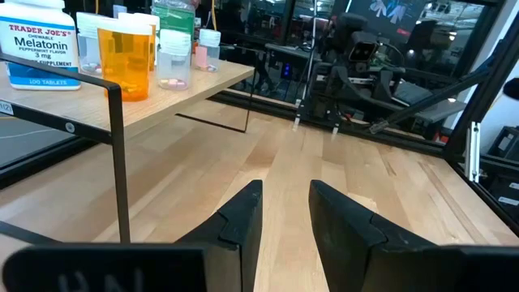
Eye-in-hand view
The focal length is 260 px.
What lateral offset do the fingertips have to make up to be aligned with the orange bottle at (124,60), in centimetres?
left by 14.2 centimetres

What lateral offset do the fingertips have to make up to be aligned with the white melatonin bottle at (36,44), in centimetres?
left by 21.1 centimetres

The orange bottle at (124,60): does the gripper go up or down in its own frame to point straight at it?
up

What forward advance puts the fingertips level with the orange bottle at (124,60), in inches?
6.5 inches

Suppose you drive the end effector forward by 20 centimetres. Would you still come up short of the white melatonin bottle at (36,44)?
no

